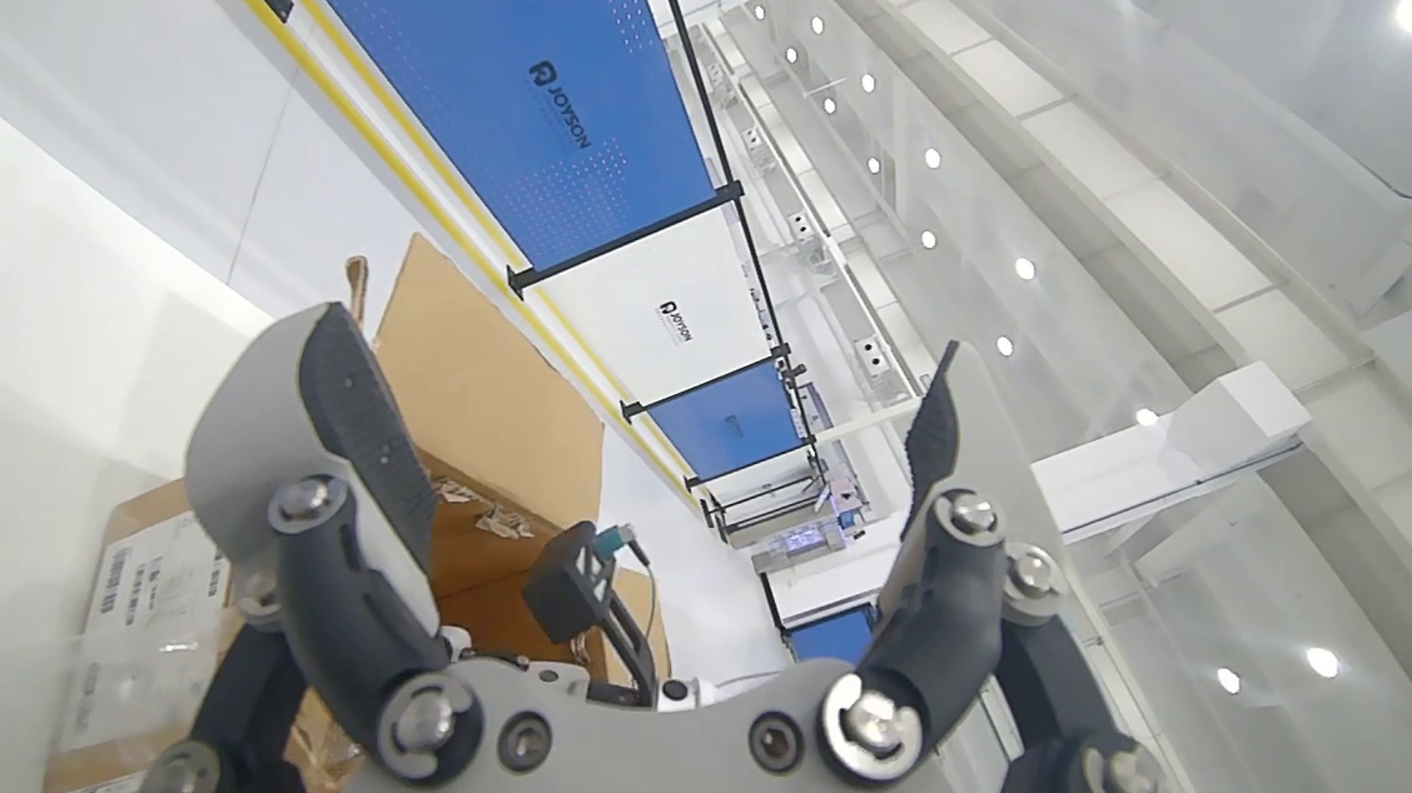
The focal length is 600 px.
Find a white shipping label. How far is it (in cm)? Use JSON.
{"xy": [153, 626], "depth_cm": 26.3}
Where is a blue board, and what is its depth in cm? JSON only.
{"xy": [508, 20], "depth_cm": 197.5}
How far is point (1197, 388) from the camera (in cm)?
560.3
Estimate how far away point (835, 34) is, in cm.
846.3
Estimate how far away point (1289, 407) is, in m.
4.68
